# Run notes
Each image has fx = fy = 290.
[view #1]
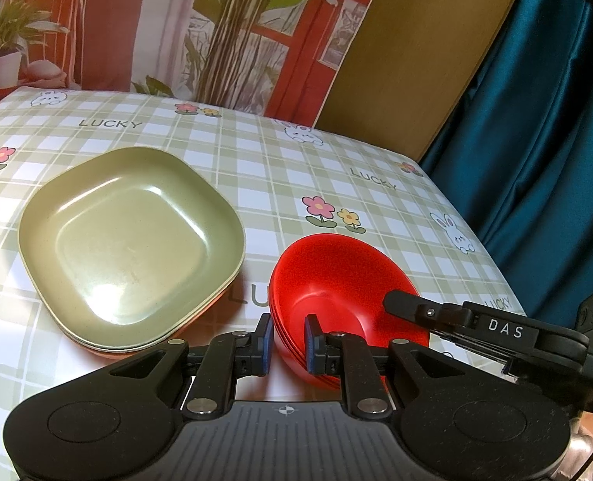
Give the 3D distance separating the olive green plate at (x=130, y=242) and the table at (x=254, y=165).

20.9cm

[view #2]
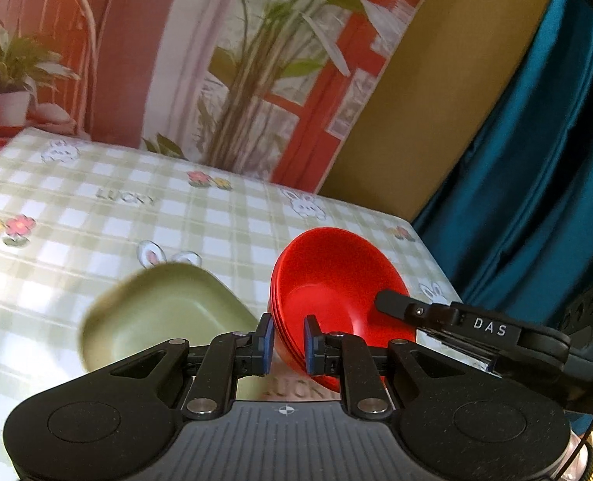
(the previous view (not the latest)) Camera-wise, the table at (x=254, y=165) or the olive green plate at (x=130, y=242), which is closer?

The olive green plate

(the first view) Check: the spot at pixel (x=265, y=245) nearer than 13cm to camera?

No

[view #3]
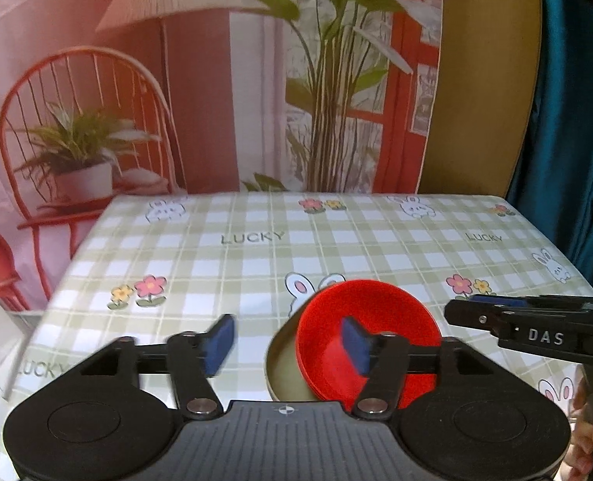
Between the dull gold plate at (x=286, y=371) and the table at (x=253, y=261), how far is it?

18.5cm

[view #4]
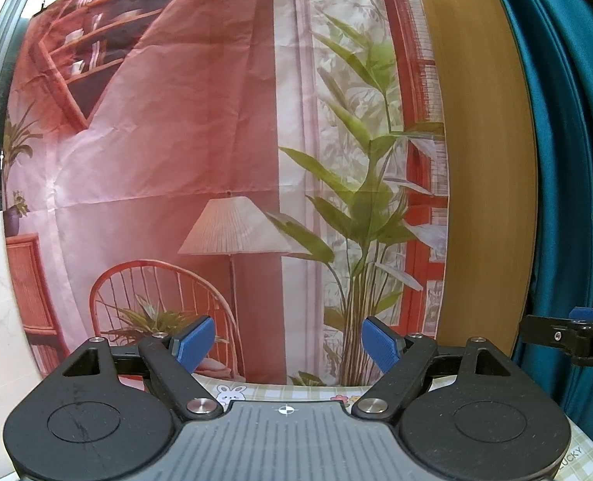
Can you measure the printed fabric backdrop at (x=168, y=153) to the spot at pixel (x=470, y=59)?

80.0cm

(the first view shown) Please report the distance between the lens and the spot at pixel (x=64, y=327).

10.7cm

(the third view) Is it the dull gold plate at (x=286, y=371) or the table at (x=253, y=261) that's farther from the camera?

The table

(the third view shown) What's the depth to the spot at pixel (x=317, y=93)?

47.0cm

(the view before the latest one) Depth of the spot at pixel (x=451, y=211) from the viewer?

52.8cm

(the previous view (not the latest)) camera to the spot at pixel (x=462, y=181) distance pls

61.7cm

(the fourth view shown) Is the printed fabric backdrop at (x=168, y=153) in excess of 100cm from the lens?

No

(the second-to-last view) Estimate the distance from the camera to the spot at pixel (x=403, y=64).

44.4cm

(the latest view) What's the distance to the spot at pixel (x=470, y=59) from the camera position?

56.2cm

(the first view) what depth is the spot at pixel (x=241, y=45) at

43.3cm

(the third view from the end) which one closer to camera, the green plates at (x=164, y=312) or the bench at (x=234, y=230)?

The green plates

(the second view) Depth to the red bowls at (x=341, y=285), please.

21.7cm

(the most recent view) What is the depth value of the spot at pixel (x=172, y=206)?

57.4cm

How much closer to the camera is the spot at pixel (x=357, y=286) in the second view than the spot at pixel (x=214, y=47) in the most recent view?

29.8cm

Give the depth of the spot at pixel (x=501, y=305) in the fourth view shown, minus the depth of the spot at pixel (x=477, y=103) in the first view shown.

11.9cm

